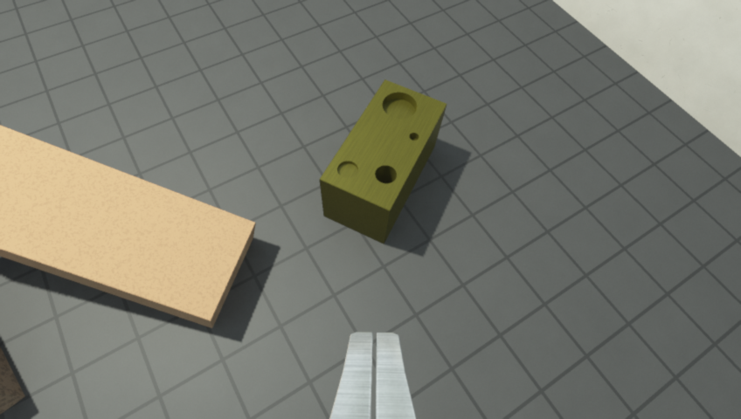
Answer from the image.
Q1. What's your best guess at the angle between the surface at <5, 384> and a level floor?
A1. Approx. 90°

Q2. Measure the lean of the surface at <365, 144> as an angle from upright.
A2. Approx. 90°

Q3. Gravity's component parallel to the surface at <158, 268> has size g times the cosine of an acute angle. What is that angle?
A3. Approx. 75°

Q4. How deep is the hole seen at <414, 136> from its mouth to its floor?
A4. Approx. 7mm

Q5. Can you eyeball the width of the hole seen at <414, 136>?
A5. Approx. 8mm

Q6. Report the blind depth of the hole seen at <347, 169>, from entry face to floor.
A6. Approx. 4mm

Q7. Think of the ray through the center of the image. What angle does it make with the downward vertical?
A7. Approx. 28°

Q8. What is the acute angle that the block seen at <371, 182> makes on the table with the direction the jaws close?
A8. Approx. 65°

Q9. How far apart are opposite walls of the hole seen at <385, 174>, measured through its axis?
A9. Approx. 17mm

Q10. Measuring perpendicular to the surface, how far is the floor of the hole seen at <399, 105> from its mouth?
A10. Approx. 9mm

